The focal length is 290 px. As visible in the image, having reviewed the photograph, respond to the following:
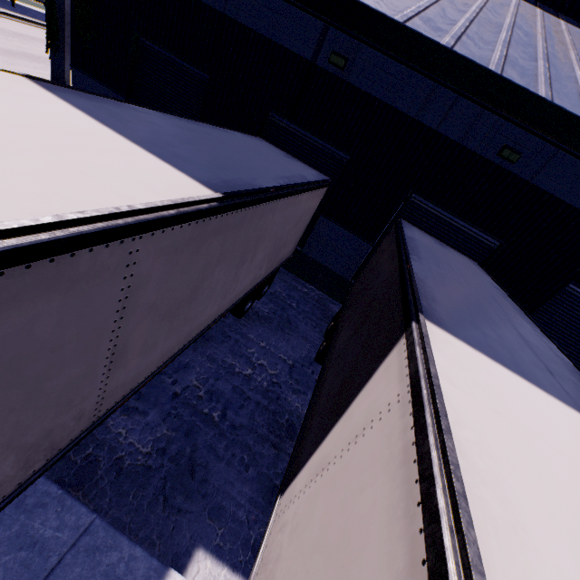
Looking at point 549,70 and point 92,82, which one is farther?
point 92,82

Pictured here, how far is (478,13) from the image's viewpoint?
3705 mm

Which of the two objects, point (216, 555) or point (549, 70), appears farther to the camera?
point (216, 555)

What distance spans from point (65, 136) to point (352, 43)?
25.9 feet

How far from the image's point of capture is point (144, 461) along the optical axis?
4.50 meters

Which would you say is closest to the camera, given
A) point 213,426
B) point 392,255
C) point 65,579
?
point 65,579

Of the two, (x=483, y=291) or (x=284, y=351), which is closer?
(x=483, y=291)

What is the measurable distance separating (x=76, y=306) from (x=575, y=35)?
8181mm

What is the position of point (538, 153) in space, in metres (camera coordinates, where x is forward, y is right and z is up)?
(7.12, 6.11, 3.35)

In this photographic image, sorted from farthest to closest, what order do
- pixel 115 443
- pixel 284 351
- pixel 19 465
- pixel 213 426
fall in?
pixel 284 351 → pixel 213 426 → pixel 115 443 → pixel 19 465

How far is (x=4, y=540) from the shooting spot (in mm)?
3012

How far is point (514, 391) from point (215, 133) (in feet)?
20.8

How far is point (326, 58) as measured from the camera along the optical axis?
7.76 metres

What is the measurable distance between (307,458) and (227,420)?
2.62 meters

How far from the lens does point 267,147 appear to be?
8039mm

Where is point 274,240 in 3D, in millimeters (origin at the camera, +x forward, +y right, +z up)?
(6320, -346, 1076)

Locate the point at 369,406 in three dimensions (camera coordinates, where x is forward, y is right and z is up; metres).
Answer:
(2.67, 0.73, -1.07)

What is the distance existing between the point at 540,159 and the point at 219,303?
8.44 m

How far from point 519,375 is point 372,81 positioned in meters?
7.96

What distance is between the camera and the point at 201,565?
3873 millimetres

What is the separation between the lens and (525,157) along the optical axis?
724 centimetres

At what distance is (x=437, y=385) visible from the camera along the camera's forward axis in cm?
189

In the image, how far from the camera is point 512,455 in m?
1.70
